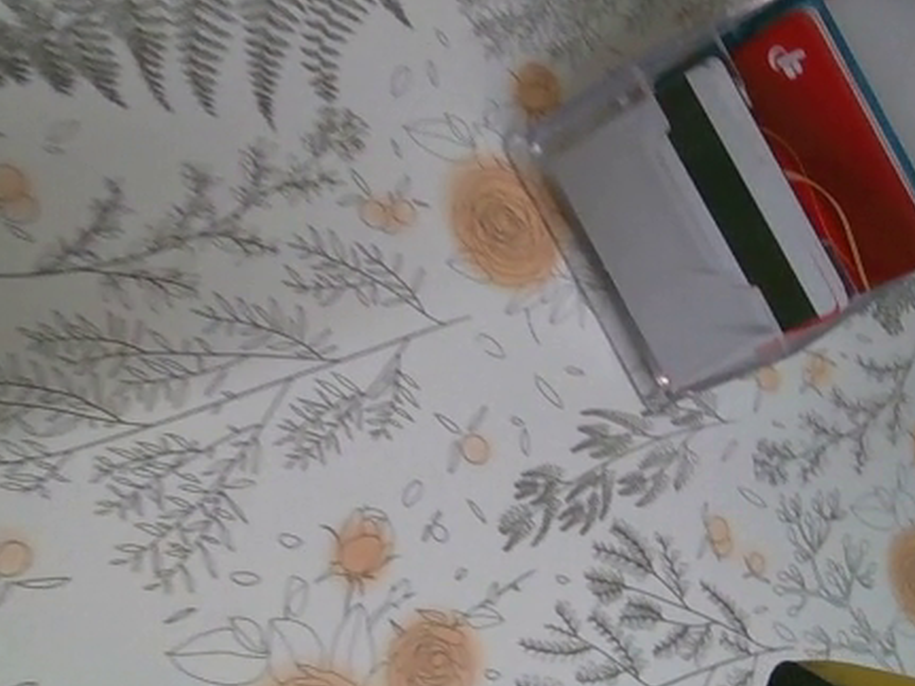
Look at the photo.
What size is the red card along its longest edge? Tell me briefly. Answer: Roughly 8.7 cm at its longest.
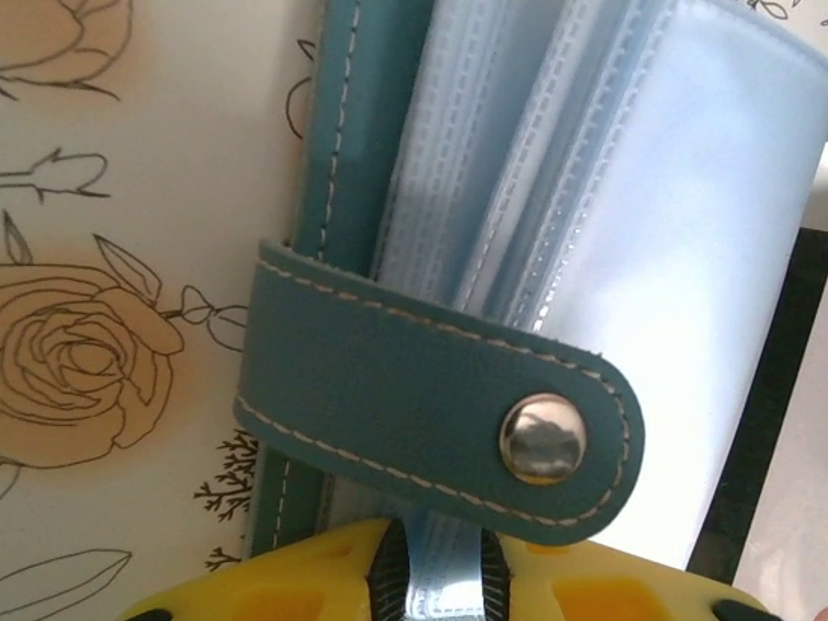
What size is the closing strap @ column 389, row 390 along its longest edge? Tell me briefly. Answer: Roughly 4.4 cm at its longest.
